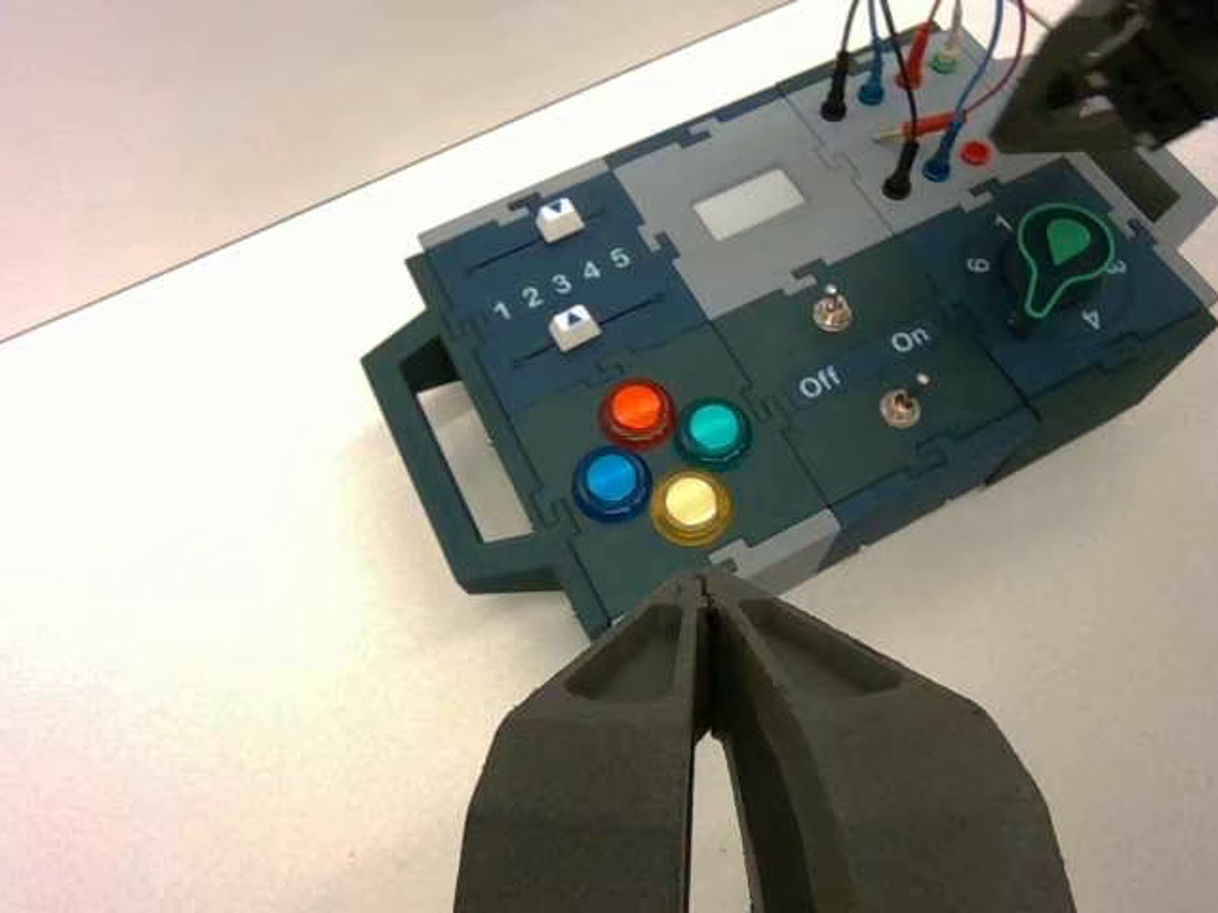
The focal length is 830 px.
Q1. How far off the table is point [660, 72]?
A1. It's 0 millimetres up.

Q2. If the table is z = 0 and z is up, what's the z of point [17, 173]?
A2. It's 81 millimetres up.

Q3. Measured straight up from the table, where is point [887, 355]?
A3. Its height is 76 millimetres.

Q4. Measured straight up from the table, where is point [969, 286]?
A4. Its height is 76 millimetres.

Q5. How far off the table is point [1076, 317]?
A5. Its height is 77 millimetres.

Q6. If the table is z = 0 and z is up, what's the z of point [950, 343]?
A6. Its height is 76 millimetres.

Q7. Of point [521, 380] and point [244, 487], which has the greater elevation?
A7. Point [521, 380] is higher.

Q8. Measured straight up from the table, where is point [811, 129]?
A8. It's 76 millimetres up.

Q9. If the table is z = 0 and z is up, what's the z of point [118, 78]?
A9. Its height is 105 millimetres.

